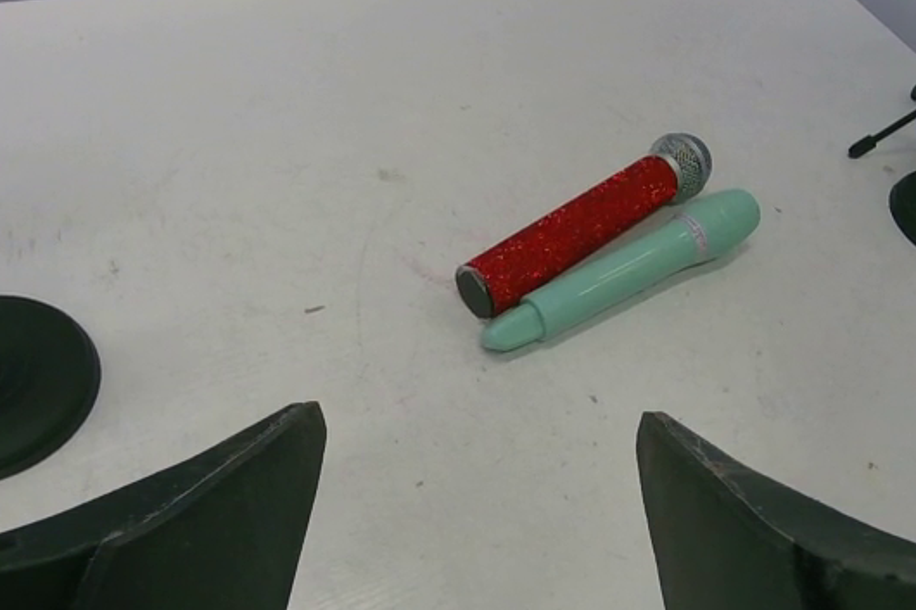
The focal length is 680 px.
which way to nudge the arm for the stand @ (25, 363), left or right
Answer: left
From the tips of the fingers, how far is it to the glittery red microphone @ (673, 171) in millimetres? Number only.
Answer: 399
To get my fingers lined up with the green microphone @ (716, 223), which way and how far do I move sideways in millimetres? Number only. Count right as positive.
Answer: 154
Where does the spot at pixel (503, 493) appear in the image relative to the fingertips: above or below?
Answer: below
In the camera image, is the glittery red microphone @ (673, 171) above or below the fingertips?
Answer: above
